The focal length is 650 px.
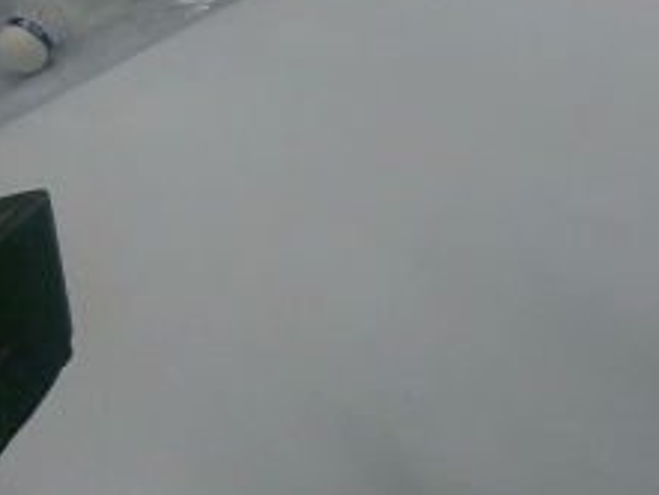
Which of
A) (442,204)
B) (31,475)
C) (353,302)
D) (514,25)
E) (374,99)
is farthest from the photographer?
(514,25)

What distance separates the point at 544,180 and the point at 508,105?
0.051 m

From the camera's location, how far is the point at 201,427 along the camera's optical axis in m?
0.184

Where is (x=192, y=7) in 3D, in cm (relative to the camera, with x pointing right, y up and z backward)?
(-8.2, 14.4, -38.4)

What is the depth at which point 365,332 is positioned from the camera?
19.9 cm

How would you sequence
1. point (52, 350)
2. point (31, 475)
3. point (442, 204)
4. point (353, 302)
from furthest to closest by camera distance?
point (442, 204), point (353, 302), point (31, 475), point (52, 350)

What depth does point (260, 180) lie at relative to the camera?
0.259m

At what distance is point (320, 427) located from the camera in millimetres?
178

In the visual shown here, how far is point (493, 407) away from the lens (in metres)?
0.176

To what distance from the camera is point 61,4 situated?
0.349m

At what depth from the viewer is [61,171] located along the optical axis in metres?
0.280

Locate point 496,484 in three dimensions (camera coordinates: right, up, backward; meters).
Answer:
(0.041, -0.059, -0.162)

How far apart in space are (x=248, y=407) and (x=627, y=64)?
0.741 feet

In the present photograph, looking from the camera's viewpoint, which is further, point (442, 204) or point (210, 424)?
point (442, 204)

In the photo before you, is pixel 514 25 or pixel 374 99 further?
pixel 514 25

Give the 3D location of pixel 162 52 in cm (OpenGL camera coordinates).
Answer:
(-9.0, 10.6, -34.8)

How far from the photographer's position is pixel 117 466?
17.9 cm

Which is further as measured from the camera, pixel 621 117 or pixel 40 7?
pixel 40 7

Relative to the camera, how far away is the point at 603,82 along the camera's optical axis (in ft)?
0.913

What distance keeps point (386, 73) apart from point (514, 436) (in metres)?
0.191

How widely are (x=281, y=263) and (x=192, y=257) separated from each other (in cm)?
3.3

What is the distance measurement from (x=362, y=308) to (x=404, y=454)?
51 mm

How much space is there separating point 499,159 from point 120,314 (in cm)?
15.0
